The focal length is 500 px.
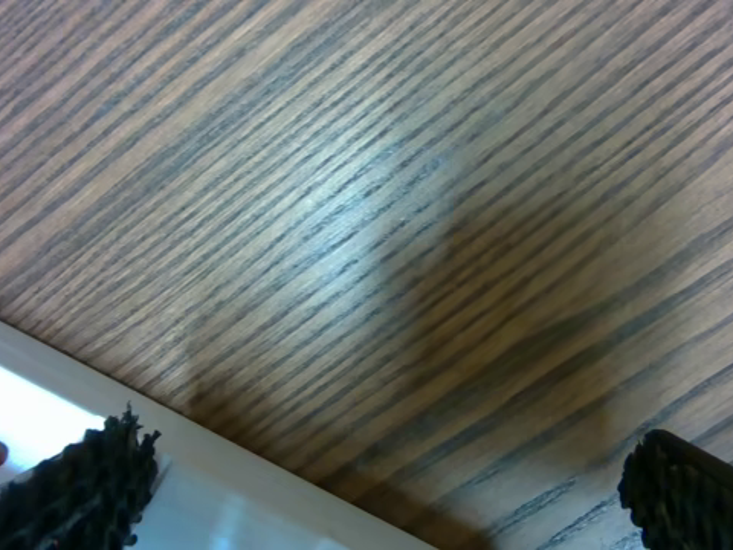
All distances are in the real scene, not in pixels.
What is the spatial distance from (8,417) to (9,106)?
2.84 inches

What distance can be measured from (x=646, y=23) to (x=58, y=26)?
131 millimetres

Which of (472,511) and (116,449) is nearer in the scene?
(116,449)

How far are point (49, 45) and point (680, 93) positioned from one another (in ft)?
0.464

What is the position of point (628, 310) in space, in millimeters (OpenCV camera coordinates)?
(56, 8, 102)

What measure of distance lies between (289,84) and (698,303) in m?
0.100

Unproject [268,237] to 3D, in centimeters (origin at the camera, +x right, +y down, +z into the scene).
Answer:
(-2.2, -0.8, 11.4)

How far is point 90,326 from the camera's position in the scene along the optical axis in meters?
0.122

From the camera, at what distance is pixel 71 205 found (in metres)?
0.121

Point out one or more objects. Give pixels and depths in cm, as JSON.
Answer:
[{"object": "socket", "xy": [23, 436], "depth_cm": 10.5}]

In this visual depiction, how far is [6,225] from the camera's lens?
0.408 ft

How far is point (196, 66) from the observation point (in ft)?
0.375

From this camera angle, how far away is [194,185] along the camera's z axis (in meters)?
0.116

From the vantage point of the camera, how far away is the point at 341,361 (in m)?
0.113

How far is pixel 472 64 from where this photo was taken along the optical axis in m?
0.104

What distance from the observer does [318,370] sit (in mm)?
114

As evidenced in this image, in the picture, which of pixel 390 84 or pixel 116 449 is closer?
pixel 116 449
